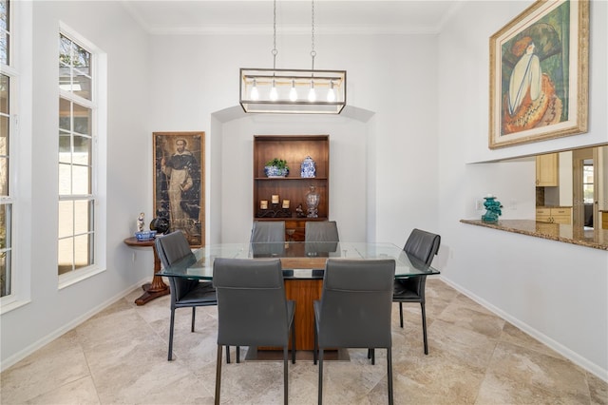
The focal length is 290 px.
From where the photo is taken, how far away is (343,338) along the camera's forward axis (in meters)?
1.71

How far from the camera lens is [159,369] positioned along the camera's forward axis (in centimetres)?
212

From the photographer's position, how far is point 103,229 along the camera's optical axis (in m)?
3.25

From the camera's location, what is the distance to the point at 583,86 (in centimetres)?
218

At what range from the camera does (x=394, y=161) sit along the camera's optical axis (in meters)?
4.23

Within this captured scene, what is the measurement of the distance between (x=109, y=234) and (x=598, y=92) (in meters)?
4.65

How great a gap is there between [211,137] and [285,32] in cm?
181

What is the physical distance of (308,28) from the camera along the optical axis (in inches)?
161

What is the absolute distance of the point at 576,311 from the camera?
7.29ft

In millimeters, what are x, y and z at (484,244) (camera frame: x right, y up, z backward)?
(2038, -476, -3283)

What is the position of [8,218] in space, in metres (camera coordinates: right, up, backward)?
(-2.32, -0.12, -2.28)

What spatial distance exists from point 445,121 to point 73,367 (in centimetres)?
475

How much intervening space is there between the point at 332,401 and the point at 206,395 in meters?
0.80

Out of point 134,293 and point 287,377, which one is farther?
point 134,293

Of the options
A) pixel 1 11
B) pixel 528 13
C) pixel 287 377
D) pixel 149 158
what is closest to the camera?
pixel 287 377

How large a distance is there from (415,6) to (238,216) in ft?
12.5

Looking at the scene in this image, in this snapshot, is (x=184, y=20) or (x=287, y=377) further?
(x=184, y=20)

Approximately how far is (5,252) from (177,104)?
2.63m

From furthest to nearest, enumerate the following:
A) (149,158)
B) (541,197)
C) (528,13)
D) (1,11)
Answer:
(541,197)
(149,158)
(528,13)
(1,11)

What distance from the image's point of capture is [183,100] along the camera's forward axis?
163 inches

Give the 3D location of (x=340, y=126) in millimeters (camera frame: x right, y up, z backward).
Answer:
(594, 1226, -4734)

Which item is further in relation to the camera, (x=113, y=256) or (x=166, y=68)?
(x=166, y=68)

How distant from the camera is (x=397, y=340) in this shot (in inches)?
99.4
